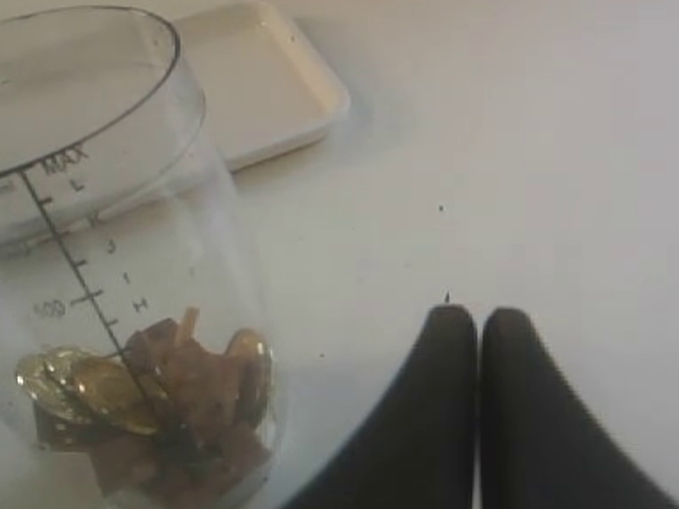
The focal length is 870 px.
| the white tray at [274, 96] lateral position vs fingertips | Left 109 mm |
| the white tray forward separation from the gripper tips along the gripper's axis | 390 mm |
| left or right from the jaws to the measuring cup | Left |
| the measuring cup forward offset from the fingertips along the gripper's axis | 86 mm |
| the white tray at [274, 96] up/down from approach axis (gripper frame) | Down 68 mm |
